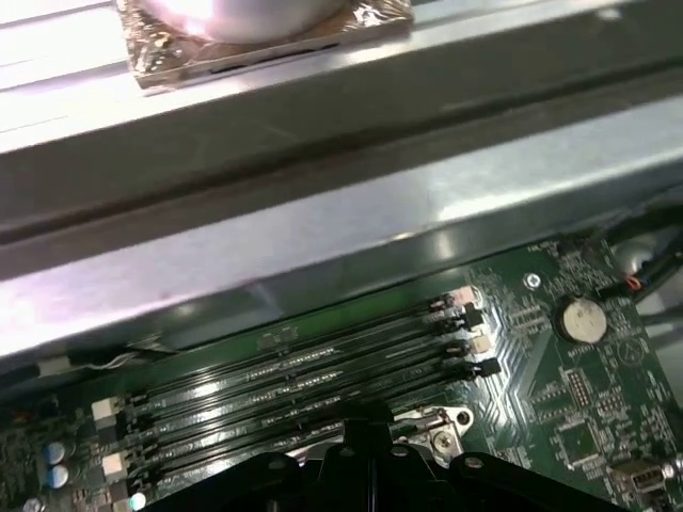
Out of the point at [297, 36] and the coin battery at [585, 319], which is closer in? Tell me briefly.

Pretty sure it's the coin battery at [585, 319].

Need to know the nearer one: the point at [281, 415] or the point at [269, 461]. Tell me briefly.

That would be the point at [269, 461].

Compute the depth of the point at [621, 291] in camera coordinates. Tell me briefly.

Approximately 19.8 cm.

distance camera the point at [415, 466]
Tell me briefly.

About 10.9 cm from the camera.

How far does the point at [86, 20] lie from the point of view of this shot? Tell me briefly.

The point at [86, 20] sits about 23.8 cm away.

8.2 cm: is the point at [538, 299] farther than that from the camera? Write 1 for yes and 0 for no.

1

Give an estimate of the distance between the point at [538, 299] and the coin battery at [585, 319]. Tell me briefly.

roughly 2.1 cm

